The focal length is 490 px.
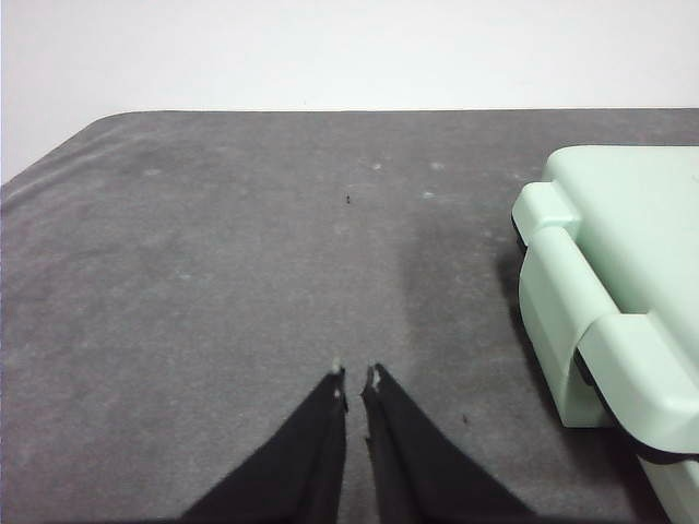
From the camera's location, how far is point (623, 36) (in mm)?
637

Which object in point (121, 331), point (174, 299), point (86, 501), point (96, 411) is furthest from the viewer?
point (174, 299)

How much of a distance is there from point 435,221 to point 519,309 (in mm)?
126

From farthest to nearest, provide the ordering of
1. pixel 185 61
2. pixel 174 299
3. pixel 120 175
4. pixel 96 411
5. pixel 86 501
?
pixel 185 61 > pixel 120 175 > pixel 174 299 > pixel 96 411 > pixel 86 501

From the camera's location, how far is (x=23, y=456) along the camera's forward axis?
0.768ft

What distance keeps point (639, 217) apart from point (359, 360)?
16.3 cm

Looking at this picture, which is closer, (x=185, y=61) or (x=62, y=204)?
(x=62, y=204)

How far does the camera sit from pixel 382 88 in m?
0.668

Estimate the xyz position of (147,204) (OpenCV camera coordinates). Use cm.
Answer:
(-19.0, -5.3, 45.0)

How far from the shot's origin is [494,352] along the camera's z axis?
0.290m

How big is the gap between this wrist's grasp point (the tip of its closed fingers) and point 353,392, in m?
0.148

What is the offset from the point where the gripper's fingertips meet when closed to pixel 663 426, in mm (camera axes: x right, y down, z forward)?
(101, 25, 43)

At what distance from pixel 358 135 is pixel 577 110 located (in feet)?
1.026

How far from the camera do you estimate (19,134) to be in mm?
690

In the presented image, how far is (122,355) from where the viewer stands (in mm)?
291

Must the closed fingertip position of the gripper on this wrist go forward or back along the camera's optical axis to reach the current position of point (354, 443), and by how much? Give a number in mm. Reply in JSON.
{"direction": "forward", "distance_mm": 116}

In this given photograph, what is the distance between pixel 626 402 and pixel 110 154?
0.554 metres

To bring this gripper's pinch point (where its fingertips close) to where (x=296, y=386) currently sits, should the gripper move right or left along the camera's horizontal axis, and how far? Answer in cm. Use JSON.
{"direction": "left", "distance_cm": 3.4}

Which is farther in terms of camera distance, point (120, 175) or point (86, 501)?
point (120, 175)

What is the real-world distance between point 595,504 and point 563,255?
4.39 inches

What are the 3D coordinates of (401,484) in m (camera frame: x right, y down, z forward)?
(0.007, 0.035, 0.078)

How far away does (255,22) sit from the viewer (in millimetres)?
619

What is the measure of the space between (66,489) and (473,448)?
0.186m

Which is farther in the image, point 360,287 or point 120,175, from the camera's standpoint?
point 120,175

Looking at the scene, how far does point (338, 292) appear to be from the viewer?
0.340 meters

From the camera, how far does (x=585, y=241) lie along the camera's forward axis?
25.8cm

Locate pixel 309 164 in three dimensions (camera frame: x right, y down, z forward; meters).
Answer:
(-0.051, -0.105, 0.528)
